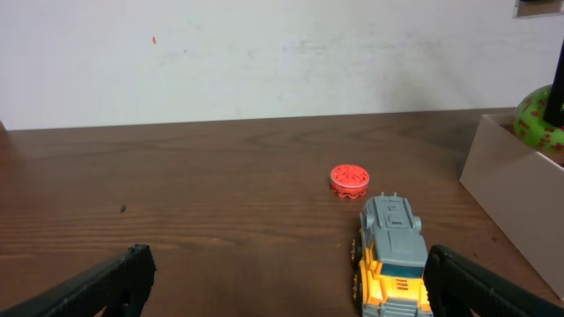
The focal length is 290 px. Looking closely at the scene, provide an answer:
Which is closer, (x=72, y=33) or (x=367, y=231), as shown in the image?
(x=367, y=231)

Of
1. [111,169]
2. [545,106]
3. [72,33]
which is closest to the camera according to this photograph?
[545,106]

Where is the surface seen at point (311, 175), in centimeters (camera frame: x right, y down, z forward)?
(4.0, 2.5, 43.1)

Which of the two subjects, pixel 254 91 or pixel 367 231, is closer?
pixel 367 231

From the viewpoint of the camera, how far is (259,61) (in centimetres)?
55.5

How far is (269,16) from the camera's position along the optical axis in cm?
51.4

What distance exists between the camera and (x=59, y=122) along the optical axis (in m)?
0.601

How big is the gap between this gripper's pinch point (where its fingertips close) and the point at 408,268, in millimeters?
163

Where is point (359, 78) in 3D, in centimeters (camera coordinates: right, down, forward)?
(15.1, -16.3, 58.1)

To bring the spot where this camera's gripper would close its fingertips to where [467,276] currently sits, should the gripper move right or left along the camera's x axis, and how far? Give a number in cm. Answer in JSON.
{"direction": "right", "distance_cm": 4.9}

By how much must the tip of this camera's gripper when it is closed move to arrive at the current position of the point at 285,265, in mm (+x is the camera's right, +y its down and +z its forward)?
(2, 76, 200)

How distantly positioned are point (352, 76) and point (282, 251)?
1.320ft

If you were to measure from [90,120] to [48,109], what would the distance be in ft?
0.268

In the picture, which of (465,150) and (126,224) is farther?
(465,150)

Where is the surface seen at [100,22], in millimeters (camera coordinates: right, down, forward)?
(-330, -244, 506)

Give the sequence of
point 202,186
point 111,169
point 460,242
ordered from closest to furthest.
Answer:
point 460,242 < point 202,186 < point 111,169

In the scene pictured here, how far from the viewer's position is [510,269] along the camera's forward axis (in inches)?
11.11

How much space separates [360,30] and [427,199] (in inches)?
13.25

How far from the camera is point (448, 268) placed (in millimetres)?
84

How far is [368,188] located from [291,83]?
28.5 cm

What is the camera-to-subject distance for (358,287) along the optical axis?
248 mm

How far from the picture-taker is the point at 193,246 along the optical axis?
0.321 meters

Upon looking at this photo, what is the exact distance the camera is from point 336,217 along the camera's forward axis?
0.353 m

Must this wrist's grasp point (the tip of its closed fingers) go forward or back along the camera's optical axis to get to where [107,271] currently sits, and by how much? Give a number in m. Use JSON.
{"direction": "back", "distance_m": 0.021}

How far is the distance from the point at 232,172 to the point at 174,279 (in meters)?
0.193

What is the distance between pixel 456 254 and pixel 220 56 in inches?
21.36

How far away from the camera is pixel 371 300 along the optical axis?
0.731ft
